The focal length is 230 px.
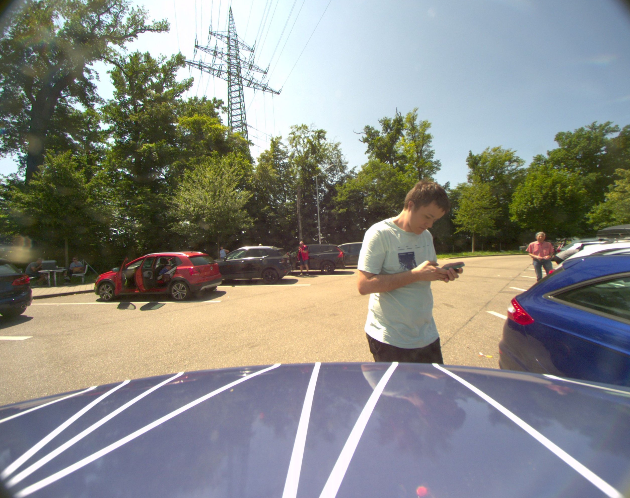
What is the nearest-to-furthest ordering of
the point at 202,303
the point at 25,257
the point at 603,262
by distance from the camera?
the point at 603,262 < the point at 202,303 < the point at 25,257

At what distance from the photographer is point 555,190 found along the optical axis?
2325cm

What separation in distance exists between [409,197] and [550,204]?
1370cm

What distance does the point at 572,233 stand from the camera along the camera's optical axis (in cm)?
3852

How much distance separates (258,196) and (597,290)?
26.2 m

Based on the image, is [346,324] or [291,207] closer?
[346,324]

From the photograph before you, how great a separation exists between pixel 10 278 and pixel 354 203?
29.9 meters

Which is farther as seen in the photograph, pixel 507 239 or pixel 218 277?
pixel 507 239

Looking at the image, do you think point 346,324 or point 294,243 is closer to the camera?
point 346,324

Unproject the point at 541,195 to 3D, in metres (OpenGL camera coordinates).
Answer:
(23.71, 5.63, -23.55)

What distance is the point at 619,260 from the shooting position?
308 centimetres

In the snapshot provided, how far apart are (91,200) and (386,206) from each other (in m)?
25.5

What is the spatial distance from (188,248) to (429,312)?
23.5 metres

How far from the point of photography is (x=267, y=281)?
9603mm

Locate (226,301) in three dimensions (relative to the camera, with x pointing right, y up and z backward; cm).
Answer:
(-282, -167, -733)

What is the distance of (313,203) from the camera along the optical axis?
98.7 feet

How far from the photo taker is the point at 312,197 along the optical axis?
28.9 metres

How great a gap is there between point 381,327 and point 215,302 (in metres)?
7.09

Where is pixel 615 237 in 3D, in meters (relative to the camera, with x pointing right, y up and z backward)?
(9.59, 0.35, -7.13)

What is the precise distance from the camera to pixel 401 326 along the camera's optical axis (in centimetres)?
125

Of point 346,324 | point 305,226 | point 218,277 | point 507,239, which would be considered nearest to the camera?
point 346,324

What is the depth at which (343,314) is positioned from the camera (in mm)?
1224

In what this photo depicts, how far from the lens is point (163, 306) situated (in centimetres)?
702
